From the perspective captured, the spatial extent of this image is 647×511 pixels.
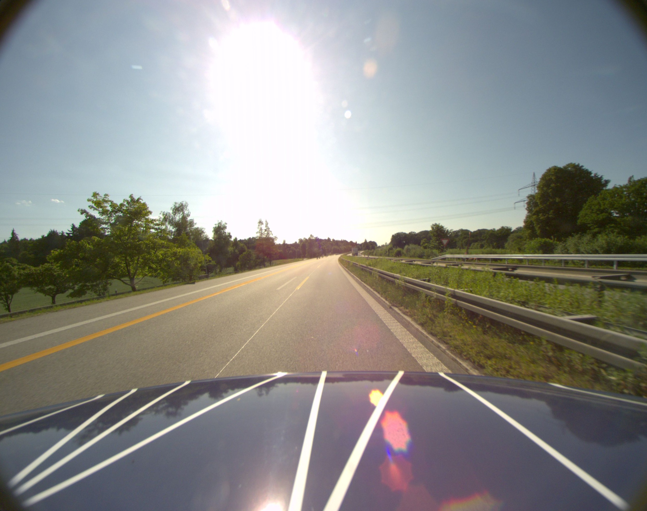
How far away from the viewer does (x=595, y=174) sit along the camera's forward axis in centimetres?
6340

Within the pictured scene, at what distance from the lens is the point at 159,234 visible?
55.7 feet

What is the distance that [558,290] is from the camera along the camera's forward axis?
368 centimetres

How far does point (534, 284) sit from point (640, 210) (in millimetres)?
70340

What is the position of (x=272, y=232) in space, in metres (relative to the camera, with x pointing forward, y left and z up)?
(49.68, 11.49, 5.60)

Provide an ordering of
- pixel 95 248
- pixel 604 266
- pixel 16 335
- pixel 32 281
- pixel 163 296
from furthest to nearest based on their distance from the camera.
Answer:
pixel 32 281 > pixel 604 266 > pixel 95 248 > pixel 163 296 > pixel 16 335

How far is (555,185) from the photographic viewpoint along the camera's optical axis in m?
63.2

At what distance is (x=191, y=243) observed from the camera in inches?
848

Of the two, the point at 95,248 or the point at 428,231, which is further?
the point at 428,231

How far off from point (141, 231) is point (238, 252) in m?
54.0

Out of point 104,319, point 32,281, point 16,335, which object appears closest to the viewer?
point 16,335

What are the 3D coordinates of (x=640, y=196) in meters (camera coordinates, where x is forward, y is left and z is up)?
(43.68, -60.75, 11.89)

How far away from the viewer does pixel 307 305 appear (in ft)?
24.8

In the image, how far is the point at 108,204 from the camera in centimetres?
1472

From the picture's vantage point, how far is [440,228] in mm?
40546

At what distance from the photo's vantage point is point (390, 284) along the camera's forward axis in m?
8.77

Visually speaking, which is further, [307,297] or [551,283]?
[307,297]

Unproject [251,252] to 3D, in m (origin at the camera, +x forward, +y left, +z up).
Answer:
(37.75, 12.14, 0.94)

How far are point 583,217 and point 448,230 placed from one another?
3746 centimetres

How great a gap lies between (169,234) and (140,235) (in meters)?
2.00

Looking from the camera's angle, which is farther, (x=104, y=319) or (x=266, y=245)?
(x=266, y=245)

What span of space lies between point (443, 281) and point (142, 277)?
1879cm

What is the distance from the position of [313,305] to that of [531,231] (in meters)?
88.7
